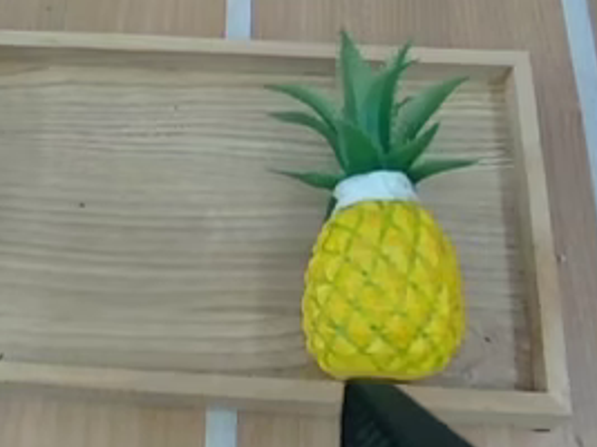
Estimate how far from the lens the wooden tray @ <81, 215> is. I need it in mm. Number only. 364
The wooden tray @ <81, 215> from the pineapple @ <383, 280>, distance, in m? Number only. 0.138
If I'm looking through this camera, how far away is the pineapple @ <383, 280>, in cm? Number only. 30.1
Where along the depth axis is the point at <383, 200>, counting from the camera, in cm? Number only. 32.0
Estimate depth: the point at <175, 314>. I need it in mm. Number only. 351
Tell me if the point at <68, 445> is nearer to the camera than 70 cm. Yes
